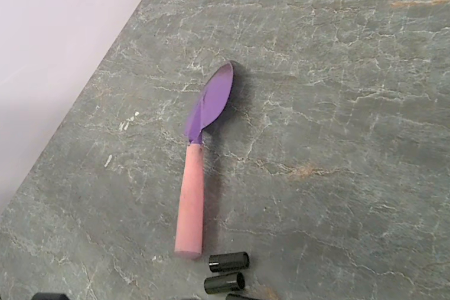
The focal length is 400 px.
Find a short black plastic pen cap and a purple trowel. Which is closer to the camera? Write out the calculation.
Short black plastic pen cap: pixel (225, 283), depth ~ 33.1 cm
Purple trowel: pixel (213, 98), depth ~ 41.7 cm
Comparison: 33.1 < 41.7
Answer: short black plastic pen cap
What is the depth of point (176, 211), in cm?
41.2
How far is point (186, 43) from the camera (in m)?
0.528
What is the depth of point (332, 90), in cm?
36.2
